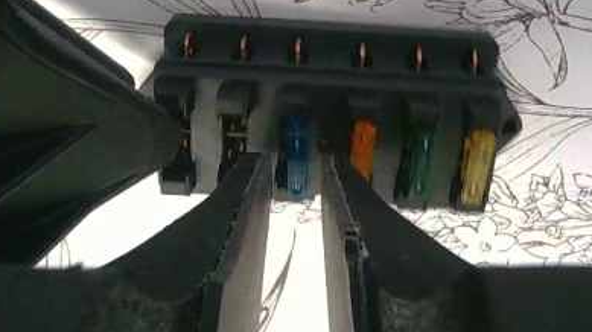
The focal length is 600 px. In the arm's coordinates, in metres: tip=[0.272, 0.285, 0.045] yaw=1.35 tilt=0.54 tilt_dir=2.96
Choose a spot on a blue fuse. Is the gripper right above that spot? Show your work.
Blue fuse: at (297, 151)
Going straight down, the gripper lands at: (283, 155)
Offset right in the image ≈ 0.004 m
Offset up in the image ≈ 0.002 m
Image right, in the arm's axes = (cos(yaw), sin(yaw)) = (cos(1.35), sin(1.35)) = (0.219, 0.976)
Image up, in the arm's axes = (-sin(yaw), cos(yaw)) = (-0.976, 0.219)
Move = offset right × image right + offset up × image up = 0.004 × (0.219, 0.976) + 0.002 × (-0.976, 0.219) = (-0.001, 0.004) m
Target = tip + move = (0.272, 0.285) + (-0.001, 0.004) = (0.271, 0.289) m
Length of the move = √((-0.001)² + 0.004²) = 0.004 m
Lined up (within 0.02 m)? 0.004 < 0.02, so yes
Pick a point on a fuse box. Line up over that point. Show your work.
Fuse box: at (402, 99)
Going straight down, the gripper lands at: (283, 155)
Offset right in the image ≈ 0.031 m
Offset up in the image ≈ 0.013 m
Image right, in the arm's axes = (cos(yaw), sin(yaw)) = (cos(1.35), sin(1.35)) = (0.219, 0.976)
Image up, in the arm's axes = (-sin(yaw), cos(yaw)) = (-0.976, 0.219)
Move = offset right × image right + offset up × image up = 0.031 × (0.219, 0.976) + 0.013 × (-0.976, 0.219) = (-0.006, 0.033) m
Target = tip + move = (0.272, 0.285) + (-0.006, 0.033) = (0.266, 0.318) m
Length of the move = √((-0.006)² + 0.033²) = 0.034 m
Lined up before moving (within 0.02 m)? 0.034 ≥ 0.02, so no
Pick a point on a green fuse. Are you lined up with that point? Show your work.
Green fuse: at (416, 159)
Going straight down, the gripper lands at: (283, 155)
Offset right in the image ≈ 0.035 m
Offset up in the image ≈ -0.001 m
Image right, in the arm's axes = (cos(yaw), sin(yaw)) = (cos(1.35), sin(1.35)) = (0.219, 0.976)
Image up, in the arm's axes = (-sin(yaw), cos(yaw)) = (-0.976, 0.219)
Move = offset right × image right + offset up × image up = 0.035 × (0.219, 0.976) + (-0.001) × (-0.976, 0.219) = (0.009, 0.034) m
Target = tip + move = (0.272, 0.285) + (0.009, 0.034) = (0.281, 0.319) m
Length of the move = √(0.009² + 0.034²) = 0.035 m
Lined up (within 0.02 m)? 0.035 ≥ 0.02, so no
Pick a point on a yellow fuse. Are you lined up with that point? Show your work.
Yellow fuse: at (480, 143)
Going straight down, the gripper lands at: (283, 155)
Offset right in the image ≈ 0.052 m
Offset up in the image ≈ 0.002 m
Image right, in the arm's axes = (cos(yaw), sin(yaw)) = (cos(1.35), sin(1.35)) = (0.219, 0.976)
Image up, in the arm's axes = (-sin(yaw), cos(yaw)) = (-0.976, 0.219)
Move = offset right × image right + offset up × image up = 0.052 × (0.219, 0.976) + 0.002 × (-0.976, 0.219) = (0.009, 0.051) m
Target = tip + move = (0.272, 0.285) + (0.009, 0.051) = (0.281, 0.336) m
Length of the move = √(0.009² + 0.051²) = 0.052 m
Lined up (within 0.02 m)? 0.052 ≥ 0.02, so no
